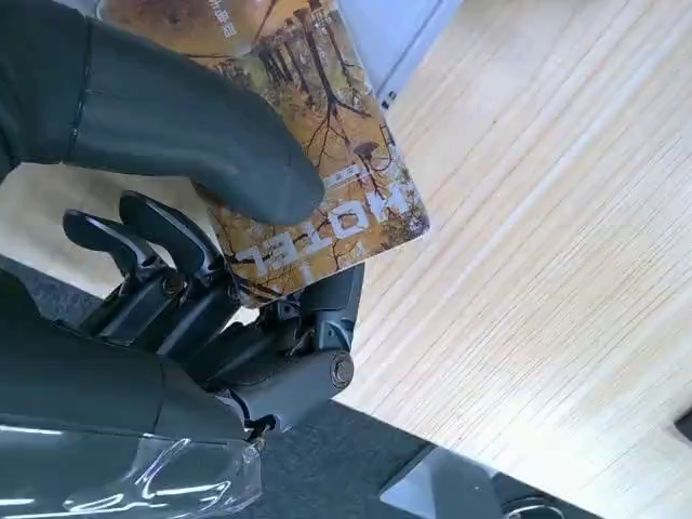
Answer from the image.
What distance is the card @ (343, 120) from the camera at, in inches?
4.5
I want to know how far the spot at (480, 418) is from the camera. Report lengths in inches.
10.1
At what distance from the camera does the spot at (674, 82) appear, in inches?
7.5
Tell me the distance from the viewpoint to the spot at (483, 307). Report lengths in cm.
21.9
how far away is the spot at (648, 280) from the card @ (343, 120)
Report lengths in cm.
19.7
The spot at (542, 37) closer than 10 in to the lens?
Yes.
